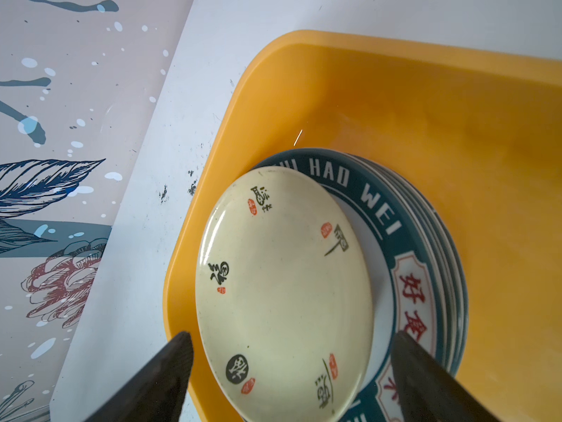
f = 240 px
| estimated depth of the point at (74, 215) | 49 cm |
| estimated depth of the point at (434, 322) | 10 cm |
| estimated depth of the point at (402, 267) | 12 cm |
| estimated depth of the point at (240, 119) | 19 cm |
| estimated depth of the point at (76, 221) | 50 cm |
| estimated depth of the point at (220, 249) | 18 cm |
